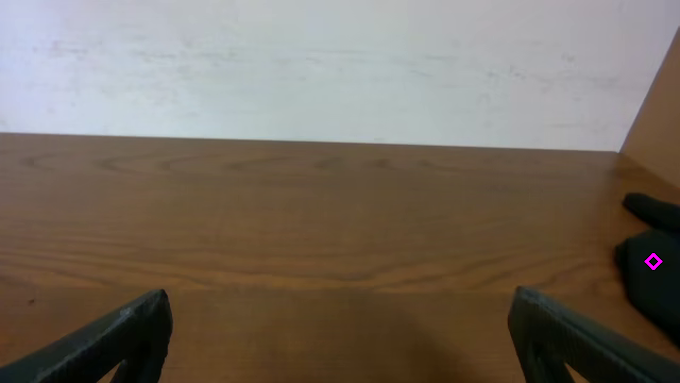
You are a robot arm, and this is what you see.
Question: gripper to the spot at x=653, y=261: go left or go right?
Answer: Right

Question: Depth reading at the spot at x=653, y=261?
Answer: 34.4cm

